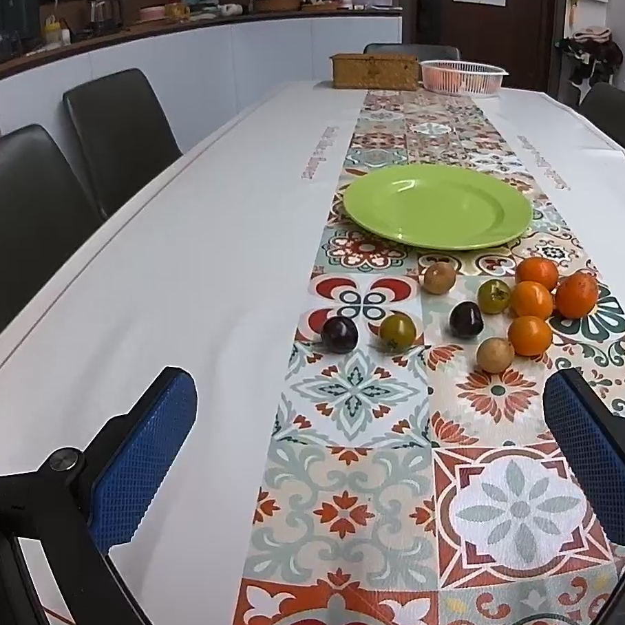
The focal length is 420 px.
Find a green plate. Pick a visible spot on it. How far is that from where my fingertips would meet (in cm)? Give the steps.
Where the fingertips would meet: pixel (368, 361), depth ≈ 13.1 cm
Green plate: pixel (437, 207), depth ≈ 50.3 cm
Ahead = object depth - fingertip depth = 50.3 - 13.1 = 37.2 cm
Right of the fingertips ≈ 8.2 cm
Down from the fingertips ≈ -8.7 cm
Straight-line distance = sqrt(ahead^2 + right^2 + down^2) = sqrt(37.2^2 + 8.2^2 + (-8.7)^2) = 39.1 cm
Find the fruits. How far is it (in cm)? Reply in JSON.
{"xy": [532, 301], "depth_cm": 32.0}
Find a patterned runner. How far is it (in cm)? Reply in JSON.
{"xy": [375, 472], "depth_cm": 22.2}
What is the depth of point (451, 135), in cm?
78.5
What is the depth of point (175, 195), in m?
0.553
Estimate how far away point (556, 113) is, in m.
1.021
